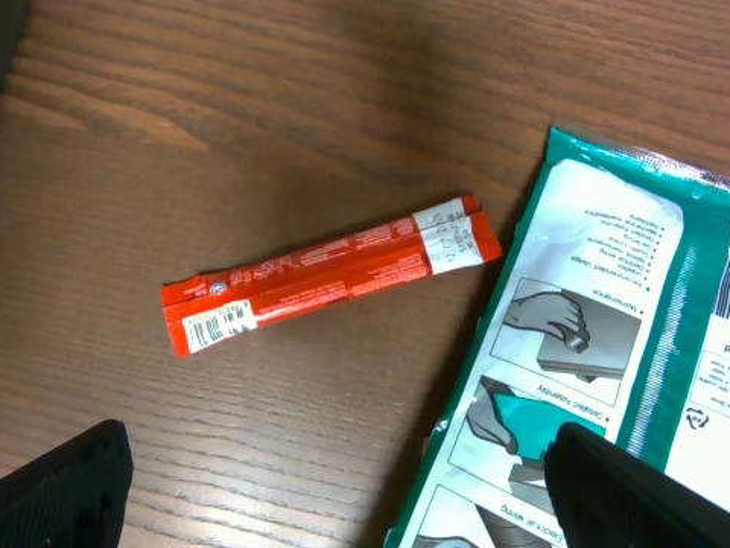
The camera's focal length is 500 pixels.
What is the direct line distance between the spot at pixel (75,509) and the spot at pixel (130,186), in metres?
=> ~0.186 metres
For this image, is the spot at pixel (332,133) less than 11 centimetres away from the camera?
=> No
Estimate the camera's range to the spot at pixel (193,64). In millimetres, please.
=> Roughly 239 millimetres from the viewpoint.
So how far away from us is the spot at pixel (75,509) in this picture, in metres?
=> Close to 0.077 metres.
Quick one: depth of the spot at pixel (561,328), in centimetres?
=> Approximately 21.1 centimetres.
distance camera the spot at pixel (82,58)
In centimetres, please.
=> The spot at pixel (82,58) sits about 23.5 centimetres away.
